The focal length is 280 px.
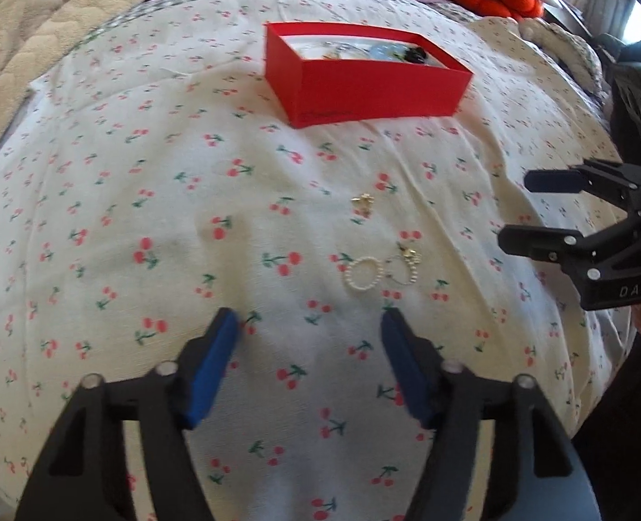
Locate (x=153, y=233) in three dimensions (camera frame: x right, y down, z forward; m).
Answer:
(-0.091, -0.014, 0.130)

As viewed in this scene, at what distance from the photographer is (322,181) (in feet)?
0.54

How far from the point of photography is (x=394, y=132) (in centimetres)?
19.4

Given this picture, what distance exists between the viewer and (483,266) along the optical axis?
0.513ft

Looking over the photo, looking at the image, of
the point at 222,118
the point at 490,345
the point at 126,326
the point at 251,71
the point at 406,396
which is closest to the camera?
the point at 406,396

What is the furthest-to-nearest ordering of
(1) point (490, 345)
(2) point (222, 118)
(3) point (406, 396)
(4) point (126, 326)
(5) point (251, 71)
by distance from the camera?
(5) point (251, 71)
(2) point (222, 118)
(1) point (490, 345)
(4) point (126, 326)
(3) point (406, 396)

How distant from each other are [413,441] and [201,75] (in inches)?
12.29

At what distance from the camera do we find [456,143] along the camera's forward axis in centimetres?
20.2

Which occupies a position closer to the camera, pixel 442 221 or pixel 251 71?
pixel 442 221

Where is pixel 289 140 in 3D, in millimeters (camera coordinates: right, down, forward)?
(-20, -81, 173)

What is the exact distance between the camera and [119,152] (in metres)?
0.15

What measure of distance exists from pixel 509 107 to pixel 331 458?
41.7cm

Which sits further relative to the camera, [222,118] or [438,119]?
[438,119]

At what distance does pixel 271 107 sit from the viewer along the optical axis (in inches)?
7.32

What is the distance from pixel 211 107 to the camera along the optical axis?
169 mm

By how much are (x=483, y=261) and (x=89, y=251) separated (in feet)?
0.81

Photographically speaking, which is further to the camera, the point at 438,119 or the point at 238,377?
the point at 438,119

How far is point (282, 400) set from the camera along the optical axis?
4.35 inches

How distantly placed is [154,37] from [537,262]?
480 mm

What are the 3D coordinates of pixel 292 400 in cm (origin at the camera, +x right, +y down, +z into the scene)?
(-1.2, 6.3, 11.1)

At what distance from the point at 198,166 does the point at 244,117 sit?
2.13 inches

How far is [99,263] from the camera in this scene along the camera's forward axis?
11.8 cm

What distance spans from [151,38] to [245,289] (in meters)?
0.36
